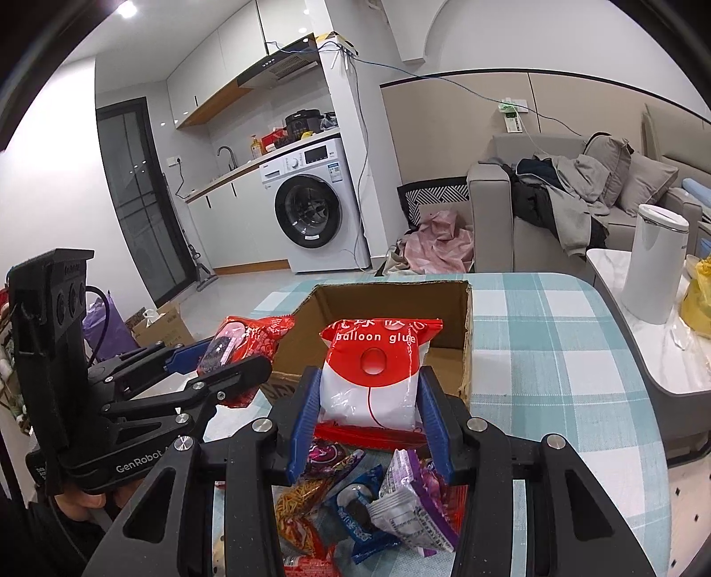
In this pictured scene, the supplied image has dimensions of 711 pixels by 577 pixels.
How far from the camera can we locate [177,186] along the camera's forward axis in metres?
2.001

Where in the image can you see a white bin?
[655,261]

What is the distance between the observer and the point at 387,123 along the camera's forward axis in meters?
1.823

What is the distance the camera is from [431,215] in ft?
6.470

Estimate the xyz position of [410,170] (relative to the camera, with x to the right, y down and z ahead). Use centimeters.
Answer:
(36.5, -115.0, 208.0)

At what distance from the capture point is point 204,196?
2.000 m

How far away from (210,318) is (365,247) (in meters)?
1.246

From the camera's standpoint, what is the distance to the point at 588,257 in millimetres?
600

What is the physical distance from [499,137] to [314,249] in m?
1.652

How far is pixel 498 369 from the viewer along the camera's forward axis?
278 millimetres

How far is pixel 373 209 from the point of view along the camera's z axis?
67.09 inches

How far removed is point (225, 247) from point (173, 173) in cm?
99.6

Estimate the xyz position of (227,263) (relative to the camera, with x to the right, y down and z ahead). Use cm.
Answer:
(-136.9, -42.1, 239.6)

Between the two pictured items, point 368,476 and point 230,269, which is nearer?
point 368,476

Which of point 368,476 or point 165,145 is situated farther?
point 165,145

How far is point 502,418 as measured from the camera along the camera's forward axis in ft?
0.742

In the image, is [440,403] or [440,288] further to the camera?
[440,288]

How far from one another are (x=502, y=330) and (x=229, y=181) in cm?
222.2

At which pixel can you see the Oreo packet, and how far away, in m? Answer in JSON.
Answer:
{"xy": [249, 335], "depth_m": 0.166}
